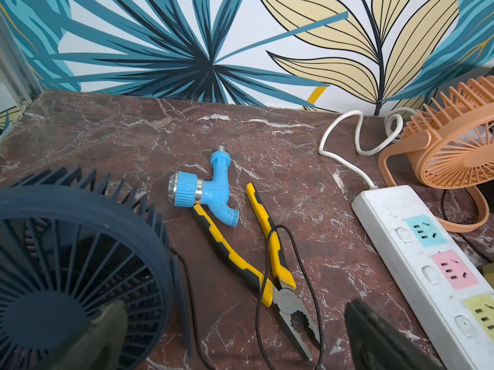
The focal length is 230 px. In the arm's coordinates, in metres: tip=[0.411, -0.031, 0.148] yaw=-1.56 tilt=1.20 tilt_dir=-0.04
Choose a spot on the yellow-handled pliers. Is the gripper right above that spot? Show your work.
Yellow-handled pliers: at (278, 264)
Where the gripper would land: (211, 354)
Gap right in the picture ≈ 0.062 m
Gap up in the picture ≈ 0.068 m
Picture right, in the arm's axes = (cos(yaw), sin(yaw)) = (cos(-1.56), sin(-1.56)) = (0.011, -1.000)
Picture up, in the arm's axes = (-sin(yaw), cos(yaw)) = (1.000, 0.011)
Move = gap right · picture right + gap up · picture up = 0.062 · (0.011, -1.000) + 0.068 · (1.000, 0.011) = (0.069, -0.061) m
Goal = tip + move = (0.411, -0.031) + (0.069, -0.061) = (0.480, -0.092) m
Distance to move = √(0.069² + (-0.061)²) = 0.092 m
Lined up (within 0.02 m)? 0.092 ≥ 0.02, so no
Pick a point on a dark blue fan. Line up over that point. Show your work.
Dark blue fan: at (32, 276)
Where the gripper would land: (211, 354)
Gap right in the picture ≈ -0.101 m
Gap up in the picture ≈ 0.017 m
Picture right, in the arm's axes = (cos(yaw), sin(yaw)) = (cos(-1.56), sin(-1.56)) = (0.011, -1.000)
Picture up, in the arm's axes = (-sin(yaw), cos(yaw)) = (1.000, 0.011)
Move = gap right · picture right + gap up · picture up = -0.101 · (0.011, -1.000) + 0.017 · (1.000, 0.011) = (0.016, 0.101) m
Goal = tip + move = (0.411, -0.031) + (0.016, 0.101) = (0.427, 0.070) m
Distance to move = √(0.016² + 0.101²) = 0.102 m
Lined up to begin with (within 0.02 m)? 0.102 ≥ 0.02, so no
